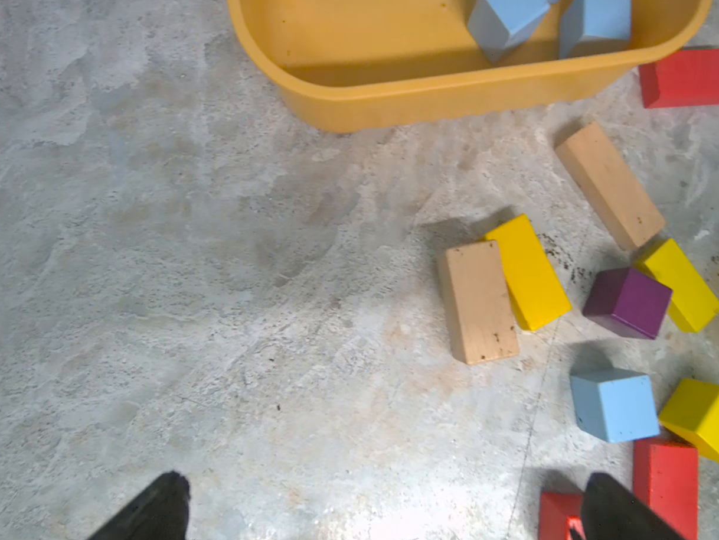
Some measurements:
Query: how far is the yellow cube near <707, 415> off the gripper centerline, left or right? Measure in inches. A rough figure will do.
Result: It comes to 7 inches to the right.
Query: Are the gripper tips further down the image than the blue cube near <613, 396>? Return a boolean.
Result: True.
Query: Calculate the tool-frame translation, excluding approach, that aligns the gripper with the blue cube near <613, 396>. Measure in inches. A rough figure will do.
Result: Move 5 inches to the right and 3 inches down.
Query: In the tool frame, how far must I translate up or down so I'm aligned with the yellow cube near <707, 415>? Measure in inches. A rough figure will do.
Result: The gripper should go 3 inches down.
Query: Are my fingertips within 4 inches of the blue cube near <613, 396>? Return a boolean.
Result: False
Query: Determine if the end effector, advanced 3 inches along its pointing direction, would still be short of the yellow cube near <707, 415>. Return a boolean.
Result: True
